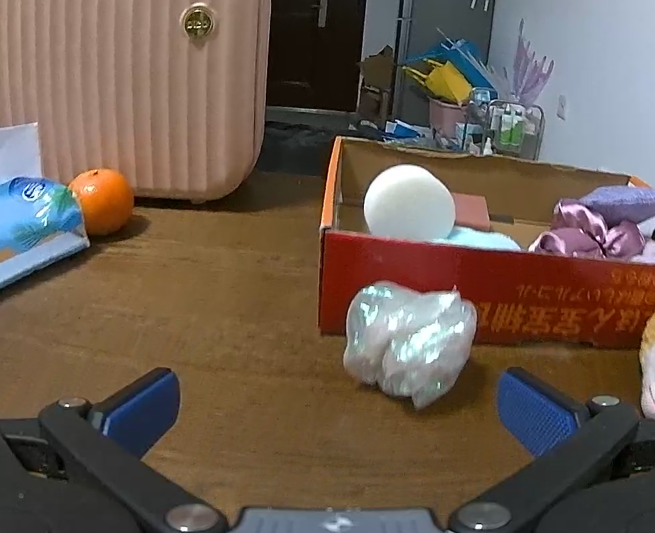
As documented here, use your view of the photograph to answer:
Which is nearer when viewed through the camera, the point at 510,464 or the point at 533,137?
the point at 510,464

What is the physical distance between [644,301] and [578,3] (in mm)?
1751

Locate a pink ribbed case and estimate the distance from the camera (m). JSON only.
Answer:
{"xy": [121, 69], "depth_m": 0.403}

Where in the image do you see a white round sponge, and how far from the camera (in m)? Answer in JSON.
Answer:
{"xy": [407, 203], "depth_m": 0.331}

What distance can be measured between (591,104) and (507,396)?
1.68m

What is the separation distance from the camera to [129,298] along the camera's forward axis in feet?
1.08

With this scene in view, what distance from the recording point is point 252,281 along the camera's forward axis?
0.36 m

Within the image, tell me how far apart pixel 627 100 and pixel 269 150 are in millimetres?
1059

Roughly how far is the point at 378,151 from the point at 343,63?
14.481 ft

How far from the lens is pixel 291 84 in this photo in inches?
182.12

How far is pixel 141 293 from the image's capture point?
1.110 feet

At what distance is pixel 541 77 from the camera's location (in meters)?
1.90

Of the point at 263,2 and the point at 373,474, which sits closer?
the point at 373,474

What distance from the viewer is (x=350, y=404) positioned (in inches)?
10.22

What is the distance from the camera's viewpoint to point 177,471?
0.21 m

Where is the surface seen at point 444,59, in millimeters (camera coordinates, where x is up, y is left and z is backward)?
(1137, -640, -2533)

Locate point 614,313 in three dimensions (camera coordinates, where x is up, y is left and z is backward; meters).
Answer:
(-0.033, -0.190, -0.292)

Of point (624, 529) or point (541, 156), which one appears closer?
point (624, 529)

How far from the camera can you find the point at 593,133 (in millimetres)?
1462

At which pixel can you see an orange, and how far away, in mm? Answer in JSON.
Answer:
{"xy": [101, 209], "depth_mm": 389}

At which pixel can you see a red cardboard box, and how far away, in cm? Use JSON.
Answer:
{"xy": [530, 294], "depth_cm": 28.8}
